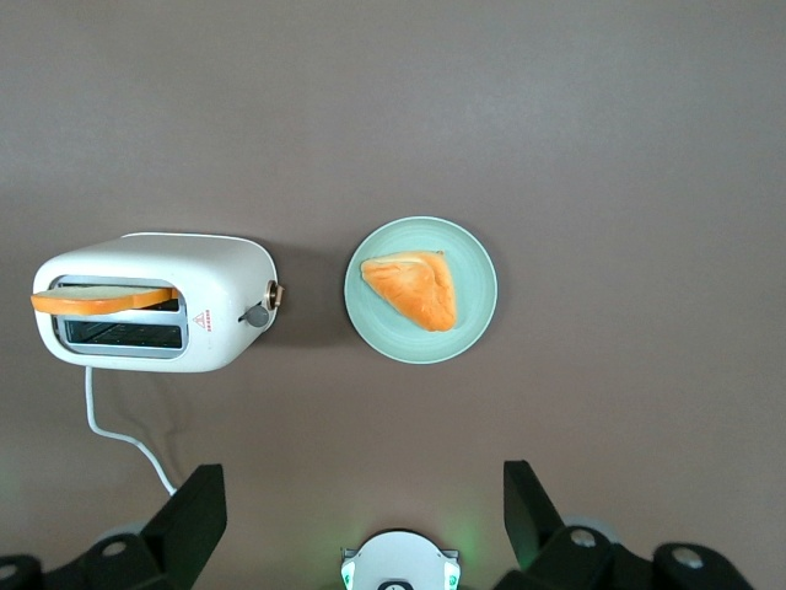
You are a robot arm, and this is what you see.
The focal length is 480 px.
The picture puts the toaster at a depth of 49.0 centimetres.
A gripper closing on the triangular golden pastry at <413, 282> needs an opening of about 9.5 centimetres.
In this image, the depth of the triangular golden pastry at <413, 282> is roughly 59.2 centimetres.
